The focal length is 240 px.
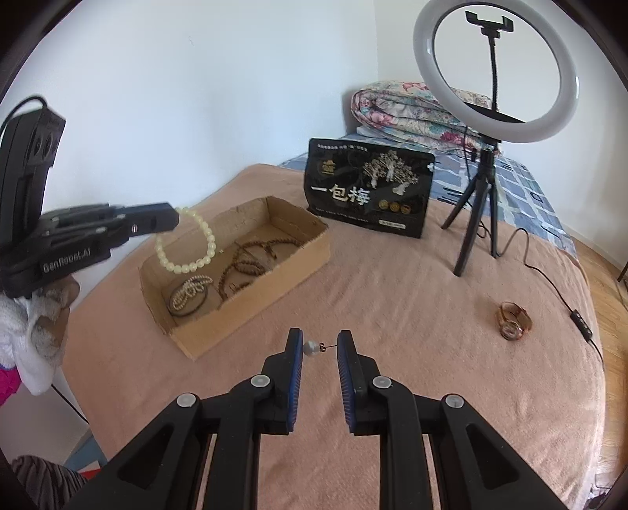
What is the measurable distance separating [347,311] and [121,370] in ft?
1.109

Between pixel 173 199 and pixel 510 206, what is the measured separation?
3.067ft

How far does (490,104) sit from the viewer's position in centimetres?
61.0

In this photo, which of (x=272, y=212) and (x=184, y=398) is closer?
(x=184, y=398)

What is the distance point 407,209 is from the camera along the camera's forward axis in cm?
38.0

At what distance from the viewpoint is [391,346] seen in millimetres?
262

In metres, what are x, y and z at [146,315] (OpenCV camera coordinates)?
(-0.270, 0.068, 0.311)

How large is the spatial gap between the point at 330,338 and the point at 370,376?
0.203m

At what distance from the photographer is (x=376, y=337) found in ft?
0.894

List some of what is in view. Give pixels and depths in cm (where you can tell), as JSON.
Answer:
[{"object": "small pearl earring", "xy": [311, 347], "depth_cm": 14.5}, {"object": "box", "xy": [251, 314], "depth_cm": 29.4}, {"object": "bracelet", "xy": [184, 267]}, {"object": "gold-brown watch", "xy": [512, 320], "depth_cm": 25.2}]

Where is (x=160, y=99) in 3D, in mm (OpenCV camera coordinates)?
(-346, -385, 346)

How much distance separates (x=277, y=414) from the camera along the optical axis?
63 millimetres

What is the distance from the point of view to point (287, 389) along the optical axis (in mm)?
71

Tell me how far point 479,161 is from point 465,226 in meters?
0.184

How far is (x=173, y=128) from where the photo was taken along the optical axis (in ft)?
1.366

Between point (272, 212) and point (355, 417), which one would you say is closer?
point (355, 417)

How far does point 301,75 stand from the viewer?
66.3 cm

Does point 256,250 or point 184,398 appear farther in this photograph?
point 256,250
